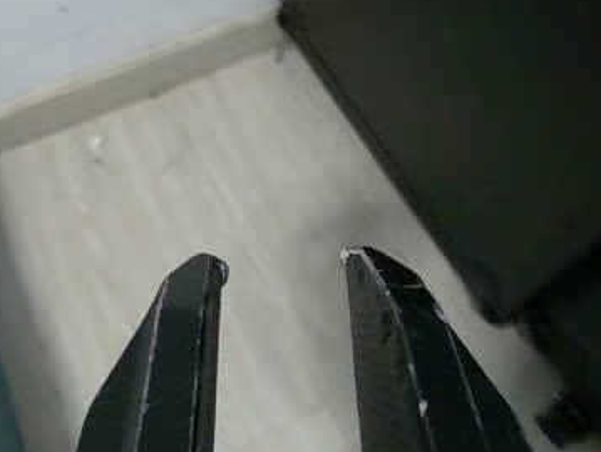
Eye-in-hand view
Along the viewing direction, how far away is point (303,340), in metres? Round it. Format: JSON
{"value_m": 0.76}
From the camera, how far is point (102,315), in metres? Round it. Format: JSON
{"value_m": 0.77}
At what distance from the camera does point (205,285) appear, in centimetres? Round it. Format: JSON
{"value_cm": 9}
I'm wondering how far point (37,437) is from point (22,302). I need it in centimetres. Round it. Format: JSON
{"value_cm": 16}
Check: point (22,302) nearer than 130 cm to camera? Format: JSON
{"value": true}
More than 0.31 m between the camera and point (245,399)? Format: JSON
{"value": true}
